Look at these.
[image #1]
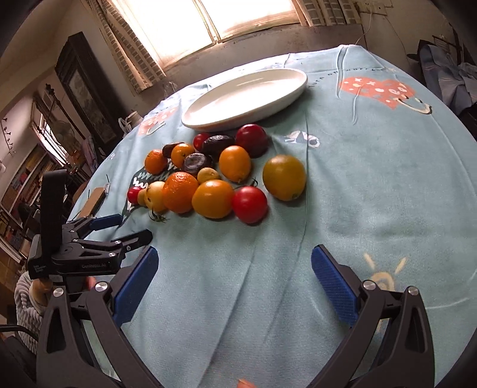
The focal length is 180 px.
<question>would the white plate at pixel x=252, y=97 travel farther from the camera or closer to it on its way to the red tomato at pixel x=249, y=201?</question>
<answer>closer</answer>
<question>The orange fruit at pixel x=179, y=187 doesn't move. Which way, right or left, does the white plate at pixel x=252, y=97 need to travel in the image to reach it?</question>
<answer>left</answer>
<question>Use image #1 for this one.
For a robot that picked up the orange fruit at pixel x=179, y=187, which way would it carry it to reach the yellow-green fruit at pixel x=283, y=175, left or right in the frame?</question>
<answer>right</answer>
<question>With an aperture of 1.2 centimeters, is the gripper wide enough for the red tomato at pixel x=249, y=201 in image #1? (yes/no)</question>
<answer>no</answer>
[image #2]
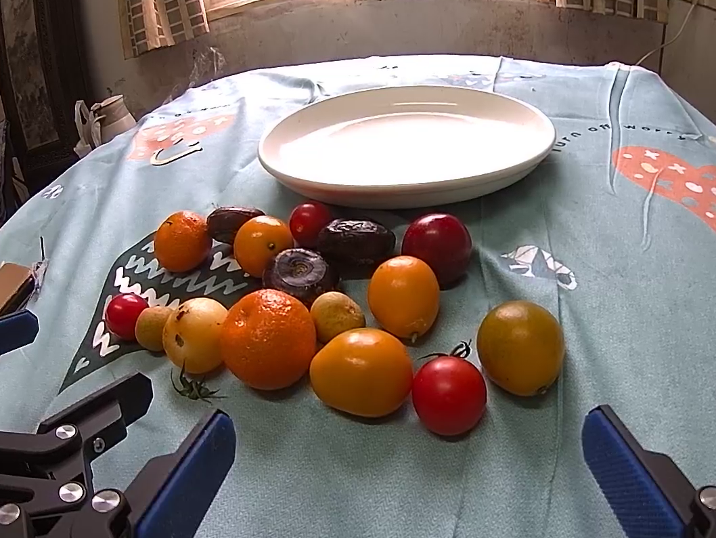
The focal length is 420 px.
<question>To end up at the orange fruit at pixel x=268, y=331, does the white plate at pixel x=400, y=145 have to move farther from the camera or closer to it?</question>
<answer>closer</answer>
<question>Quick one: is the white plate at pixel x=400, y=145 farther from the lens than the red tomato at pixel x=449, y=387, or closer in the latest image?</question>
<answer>farther</answer>
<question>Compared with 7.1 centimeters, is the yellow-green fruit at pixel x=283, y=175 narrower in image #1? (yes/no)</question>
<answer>yes</answer>
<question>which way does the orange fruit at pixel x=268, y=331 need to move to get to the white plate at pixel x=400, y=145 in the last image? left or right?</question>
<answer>right</answer>
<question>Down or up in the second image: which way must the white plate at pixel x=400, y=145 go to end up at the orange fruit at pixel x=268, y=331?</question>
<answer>down</answer>
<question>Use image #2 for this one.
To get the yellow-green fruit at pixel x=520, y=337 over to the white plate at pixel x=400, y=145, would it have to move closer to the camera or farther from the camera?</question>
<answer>farther</answer>
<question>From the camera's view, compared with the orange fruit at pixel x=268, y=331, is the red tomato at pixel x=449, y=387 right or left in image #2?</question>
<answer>right</answer>
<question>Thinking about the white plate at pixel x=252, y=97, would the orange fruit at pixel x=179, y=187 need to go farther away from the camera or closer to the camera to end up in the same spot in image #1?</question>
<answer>farther</answer>
